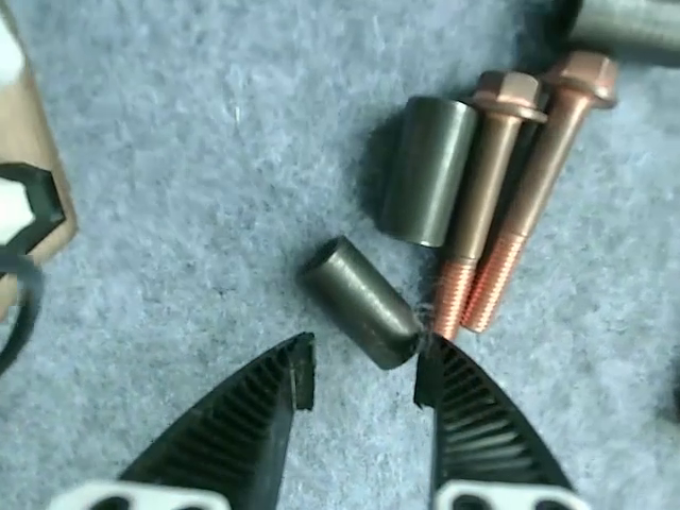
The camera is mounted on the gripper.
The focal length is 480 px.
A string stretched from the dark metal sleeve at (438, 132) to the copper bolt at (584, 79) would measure 3.6cm.
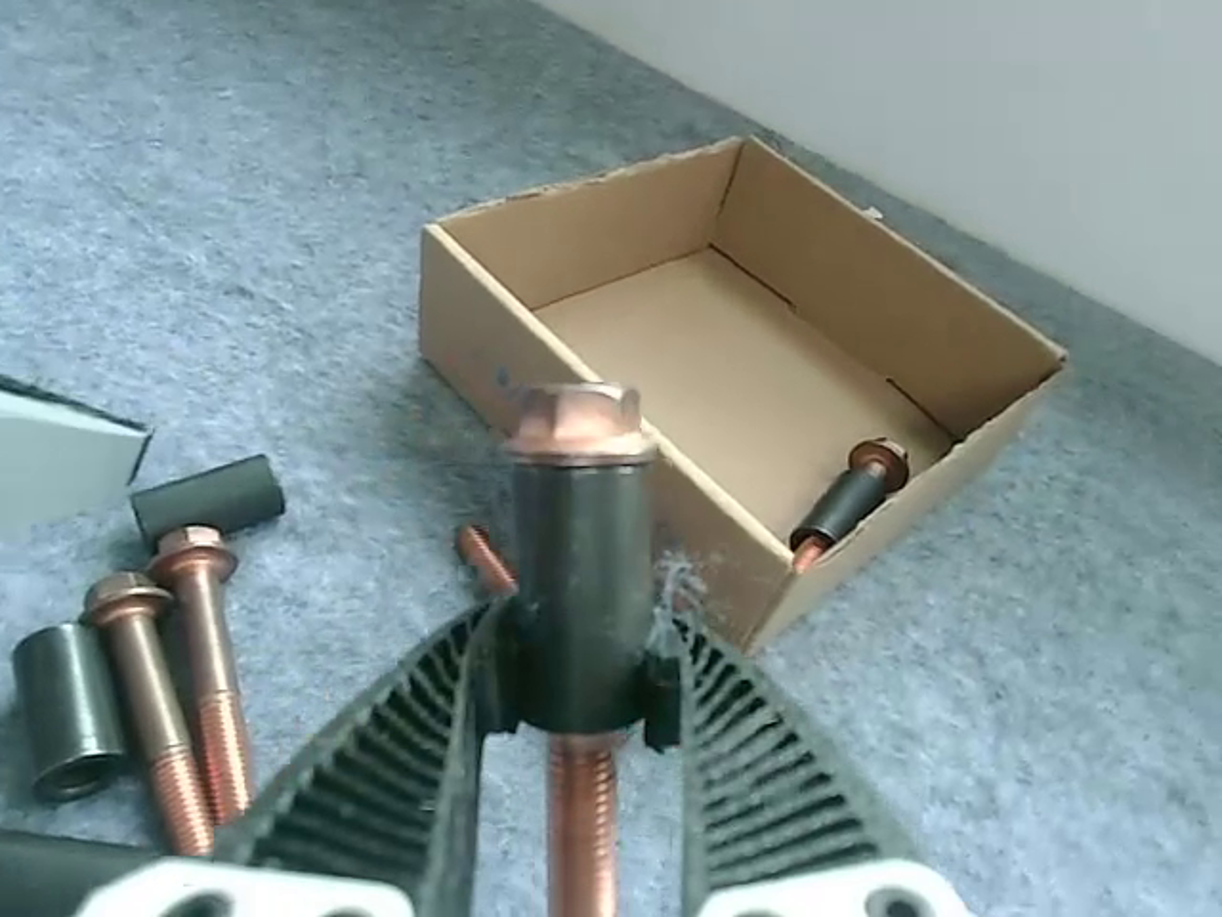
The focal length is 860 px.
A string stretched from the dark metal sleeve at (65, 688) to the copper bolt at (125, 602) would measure 2.2cm.
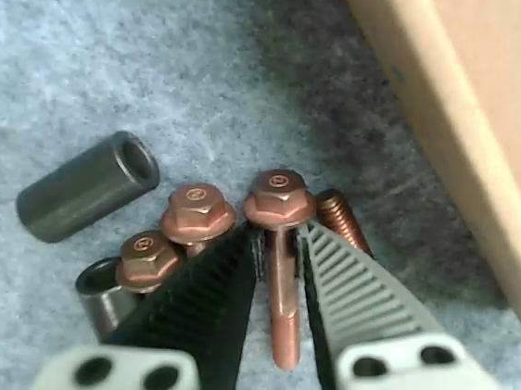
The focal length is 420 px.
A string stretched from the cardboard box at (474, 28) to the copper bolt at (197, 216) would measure 8.3cm.
